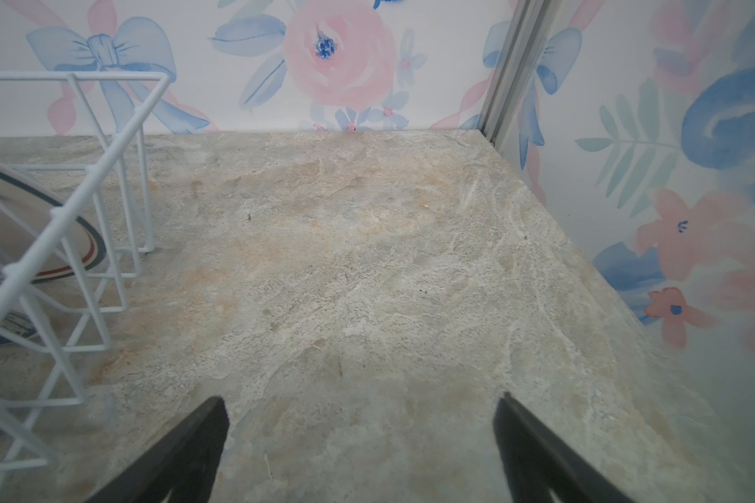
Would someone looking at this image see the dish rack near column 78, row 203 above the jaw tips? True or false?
true
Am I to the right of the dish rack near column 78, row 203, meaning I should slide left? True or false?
true
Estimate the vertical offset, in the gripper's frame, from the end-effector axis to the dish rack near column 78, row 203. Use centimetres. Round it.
up 6
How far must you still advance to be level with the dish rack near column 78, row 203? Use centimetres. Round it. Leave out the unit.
4
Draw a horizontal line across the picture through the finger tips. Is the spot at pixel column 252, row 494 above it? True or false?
false
